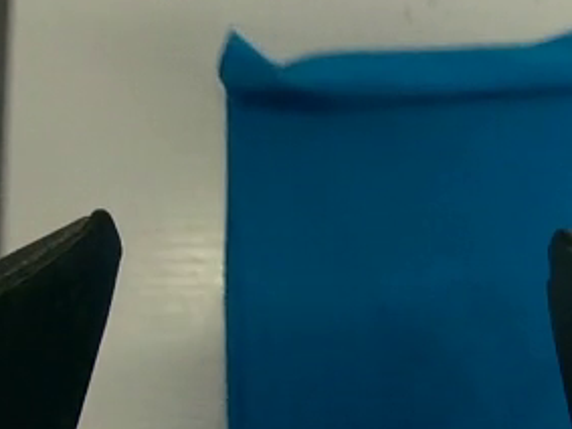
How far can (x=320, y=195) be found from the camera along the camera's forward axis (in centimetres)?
32.0

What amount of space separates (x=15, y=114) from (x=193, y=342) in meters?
0.117

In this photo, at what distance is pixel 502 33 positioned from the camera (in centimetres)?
32.9

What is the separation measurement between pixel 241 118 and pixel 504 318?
133mm

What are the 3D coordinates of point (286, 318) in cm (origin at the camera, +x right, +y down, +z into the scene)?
(0.1, 4.0, 31.6)

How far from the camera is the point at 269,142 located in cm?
32.3

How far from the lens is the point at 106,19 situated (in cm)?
33.1

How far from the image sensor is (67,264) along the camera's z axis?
0.428ft

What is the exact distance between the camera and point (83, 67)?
0.329 m

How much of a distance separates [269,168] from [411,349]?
9.1 cm

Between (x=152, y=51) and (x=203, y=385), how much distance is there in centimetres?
13.6

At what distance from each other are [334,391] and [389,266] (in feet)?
0.173

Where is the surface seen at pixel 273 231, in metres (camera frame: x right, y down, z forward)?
(-0.004, 0.006, 0.319)

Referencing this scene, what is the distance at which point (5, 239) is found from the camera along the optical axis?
0.323 meters

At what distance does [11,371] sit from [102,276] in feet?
0.119

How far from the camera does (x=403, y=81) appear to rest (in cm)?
31.7

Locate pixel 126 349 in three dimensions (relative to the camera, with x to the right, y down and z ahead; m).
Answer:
(-0.061, 0.051, 0.318)

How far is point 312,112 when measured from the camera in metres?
0.323
